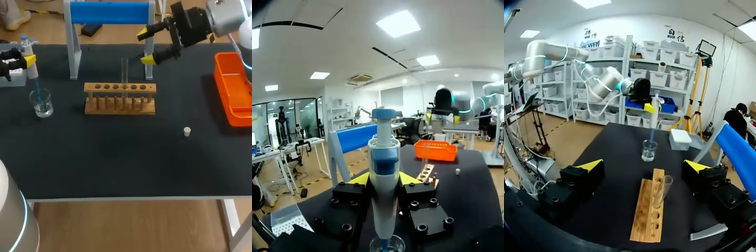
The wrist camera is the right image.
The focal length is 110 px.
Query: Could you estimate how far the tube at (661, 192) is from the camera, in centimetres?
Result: 18.2 cm
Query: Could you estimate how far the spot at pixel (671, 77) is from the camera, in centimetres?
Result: 154.1 cm
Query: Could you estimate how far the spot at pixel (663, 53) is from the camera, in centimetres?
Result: 144.6 cm
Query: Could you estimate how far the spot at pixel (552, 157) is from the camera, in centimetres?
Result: 136.1 cm
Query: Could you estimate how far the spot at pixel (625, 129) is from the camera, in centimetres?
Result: 73.6 cm
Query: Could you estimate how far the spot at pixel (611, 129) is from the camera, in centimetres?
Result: 72.5 cm
